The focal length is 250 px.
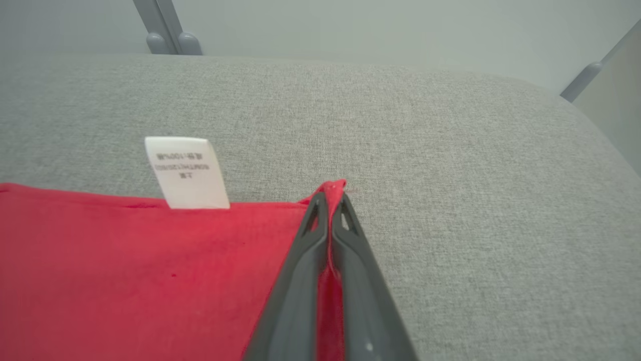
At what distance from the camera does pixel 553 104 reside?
24.0 centimetres

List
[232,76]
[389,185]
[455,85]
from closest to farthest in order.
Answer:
[389,185] < [232,76] < [455,85]

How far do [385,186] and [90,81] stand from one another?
0.250 metres

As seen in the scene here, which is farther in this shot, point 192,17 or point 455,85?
point 192,17

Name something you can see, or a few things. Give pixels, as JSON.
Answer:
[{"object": "white care label", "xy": [188, 173]}]

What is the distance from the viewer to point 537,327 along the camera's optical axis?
4.50 inches

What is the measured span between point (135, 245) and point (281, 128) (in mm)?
109

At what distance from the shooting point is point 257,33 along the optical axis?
50.4 centimetres

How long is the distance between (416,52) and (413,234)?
534 millimetres

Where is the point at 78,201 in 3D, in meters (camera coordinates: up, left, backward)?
(-0.012, 0.128, -0.126)

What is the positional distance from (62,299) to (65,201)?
54 millimetres

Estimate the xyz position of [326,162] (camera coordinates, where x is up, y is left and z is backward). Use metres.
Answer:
(0.011, -0.004, -0.160)

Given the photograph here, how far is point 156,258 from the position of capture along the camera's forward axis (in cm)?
11.2

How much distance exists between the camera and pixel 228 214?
126 mm

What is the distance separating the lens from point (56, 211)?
0.121m

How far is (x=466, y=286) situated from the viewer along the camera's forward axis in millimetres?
122

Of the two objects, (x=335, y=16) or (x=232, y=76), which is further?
(x=335, y=16)

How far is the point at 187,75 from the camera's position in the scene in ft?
0.688
